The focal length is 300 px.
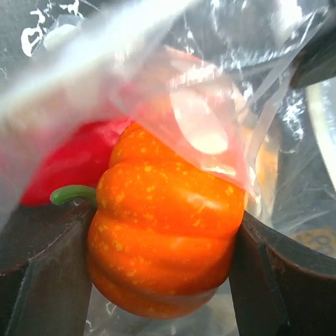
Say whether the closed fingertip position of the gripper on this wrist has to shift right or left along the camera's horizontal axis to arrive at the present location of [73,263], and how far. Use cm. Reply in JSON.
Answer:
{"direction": "left", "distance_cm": 2.8}

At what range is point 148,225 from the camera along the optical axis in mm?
94

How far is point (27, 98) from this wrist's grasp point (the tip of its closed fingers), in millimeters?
129

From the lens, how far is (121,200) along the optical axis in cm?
9.6

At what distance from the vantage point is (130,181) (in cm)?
9.7

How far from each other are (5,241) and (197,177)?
0.514 feet

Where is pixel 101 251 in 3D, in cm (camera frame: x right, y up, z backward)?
(-2.2, -2.7, -9.8)

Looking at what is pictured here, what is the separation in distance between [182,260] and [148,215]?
0.68 inches

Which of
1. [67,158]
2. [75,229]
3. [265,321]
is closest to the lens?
[265,321]

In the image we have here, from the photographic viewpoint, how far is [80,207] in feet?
0.424

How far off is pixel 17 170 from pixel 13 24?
10.0 centimetres

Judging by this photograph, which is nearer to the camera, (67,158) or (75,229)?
(75,229)

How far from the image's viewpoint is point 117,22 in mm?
242

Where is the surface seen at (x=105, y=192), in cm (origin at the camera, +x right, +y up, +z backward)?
(-2.1, -0.8, -10.0)

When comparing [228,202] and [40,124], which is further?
[40,124]

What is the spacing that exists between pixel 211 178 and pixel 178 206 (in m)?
0.017

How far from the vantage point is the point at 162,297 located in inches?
3.89

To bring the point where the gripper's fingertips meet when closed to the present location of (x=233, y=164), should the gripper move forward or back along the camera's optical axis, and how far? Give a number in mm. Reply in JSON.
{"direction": "back", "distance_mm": 42}

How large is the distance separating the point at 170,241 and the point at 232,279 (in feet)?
0.152

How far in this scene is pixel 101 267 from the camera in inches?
3.96

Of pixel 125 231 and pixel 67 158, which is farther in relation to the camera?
pixel 67 158

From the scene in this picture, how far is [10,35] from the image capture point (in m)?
0.204

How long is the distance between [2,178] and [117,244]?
0.138 meters

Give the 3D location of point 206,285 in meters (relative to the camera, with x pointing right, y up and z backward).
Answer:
(0.013, -0.039, -0.100)

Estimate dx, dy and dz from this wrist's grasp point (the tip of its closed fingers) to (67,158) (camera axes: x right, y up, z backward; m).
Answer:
(-0.051, 0.024, -0.015)

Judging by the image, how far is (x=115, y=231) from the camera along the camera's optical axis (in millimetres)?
96

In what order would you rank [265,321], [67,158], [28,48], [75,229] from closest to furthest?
[265,321] < [75,229] < [67,158] < [28,48]
